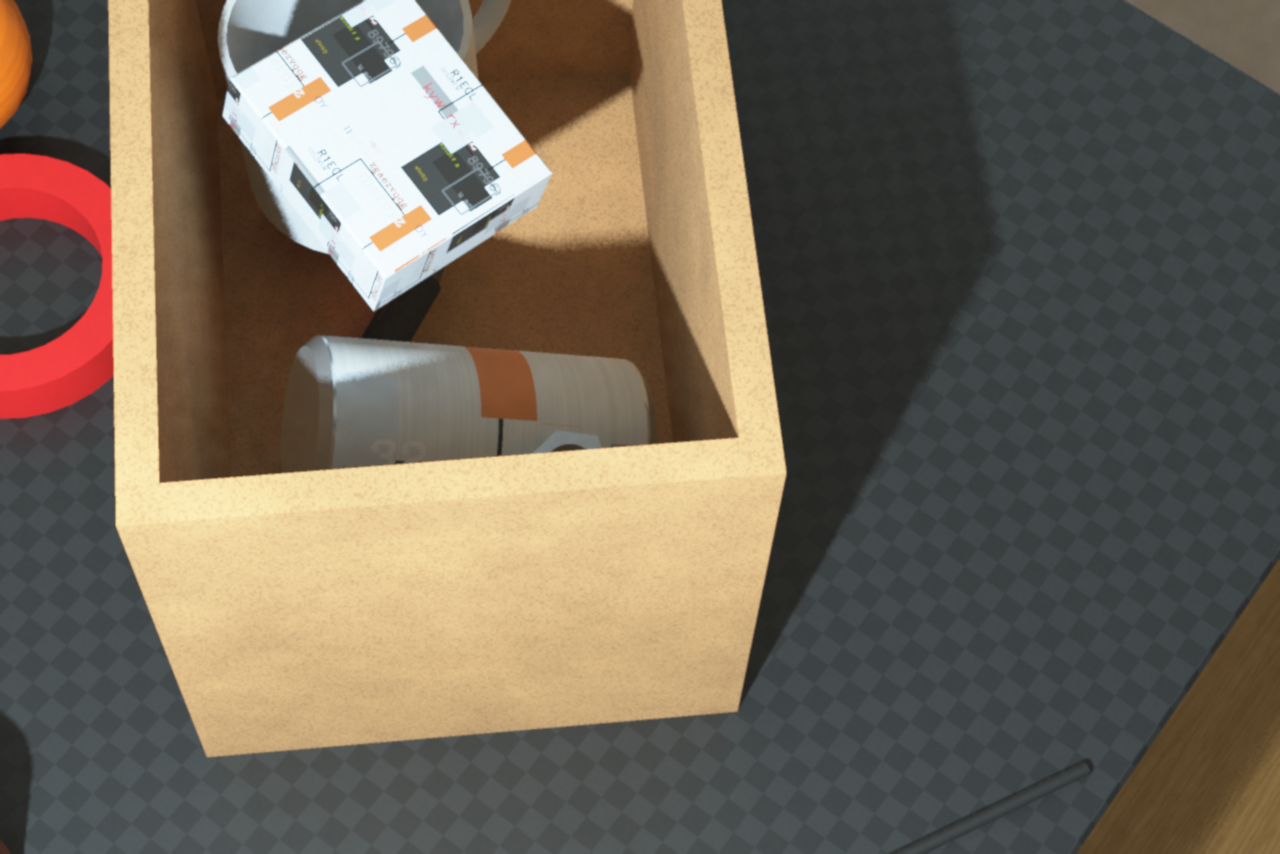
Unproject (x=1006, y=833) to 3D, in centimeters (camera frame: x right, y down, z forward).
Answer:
(13.7, 15.2, 94.6)

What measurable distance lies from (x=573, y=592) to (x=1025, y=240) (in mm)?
315

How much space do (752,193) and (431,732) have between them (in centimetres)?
27.0

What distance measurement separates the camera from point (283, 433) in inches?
35.64

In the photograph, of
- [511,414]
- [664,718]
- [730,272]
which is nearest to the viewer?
[730,272]

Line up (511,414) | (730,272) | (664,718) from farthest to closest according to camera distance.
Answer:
1. (664,718)
2. (511,414)
3. (730,272)

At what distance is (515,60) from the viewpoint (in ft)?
3.488

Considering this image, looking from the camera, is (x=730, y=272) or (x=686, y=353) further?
(x=686, y=353)

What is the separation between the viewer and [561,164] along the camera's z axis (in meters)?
1.060

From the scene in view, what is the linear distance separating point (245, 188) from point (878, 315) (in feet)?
0.875

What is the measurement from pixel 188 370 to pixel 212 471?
2.63 inches

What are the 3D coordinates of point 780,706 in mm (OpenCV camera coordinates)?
(53, 106, 964)

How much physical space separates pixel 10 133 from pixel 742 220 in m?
0.398

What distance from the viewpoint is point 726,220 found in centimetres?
80.1

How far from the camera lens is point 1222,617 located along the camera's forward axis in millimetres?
985

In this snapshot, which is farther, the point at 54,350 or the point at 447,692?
the point at 54,350

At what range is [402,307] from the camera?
1.009m

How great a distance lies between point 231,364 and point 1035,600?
33.2cm

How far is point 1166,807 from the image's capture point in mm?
1884

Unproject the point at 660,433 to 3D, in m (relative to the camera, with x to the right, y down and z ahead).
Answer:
(0.008, 0.003, 1.008)

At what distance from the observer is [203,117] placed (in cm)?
99.7

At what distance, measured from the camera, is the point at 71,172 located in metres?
1.026
